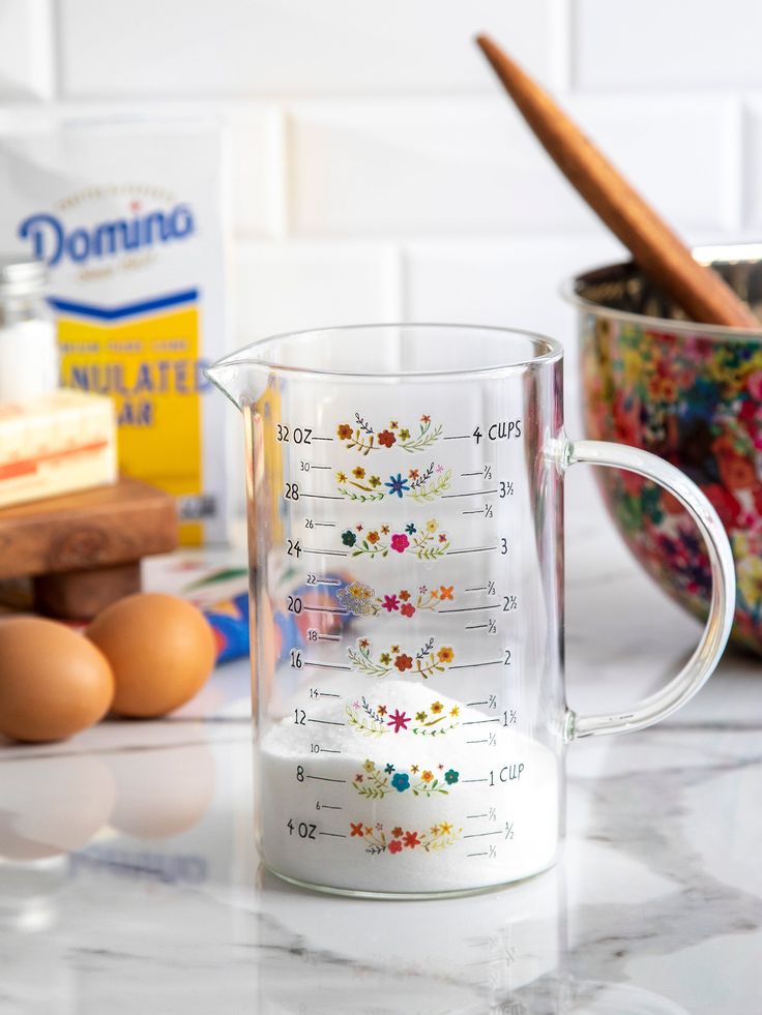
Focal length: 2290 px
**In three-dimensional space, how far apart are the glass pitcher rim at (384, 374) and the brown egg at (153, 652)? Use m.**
Approx. 0.218 m

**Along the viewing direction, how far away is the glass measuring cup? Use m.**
Approx. 0.678 m

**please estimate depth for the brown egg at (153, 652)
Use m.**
Approx. 0.846 m

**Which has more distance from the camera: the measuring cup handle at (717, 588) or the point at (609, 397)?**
The point at (609, 397)

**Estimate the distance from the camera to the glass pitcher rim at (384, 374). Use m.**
Approx. 0.668 m

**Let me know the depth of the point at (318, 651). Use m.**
Approx. 0.692 m

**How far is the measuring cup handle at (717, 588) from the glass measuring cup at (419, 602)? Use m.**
Approx. 0.102 m

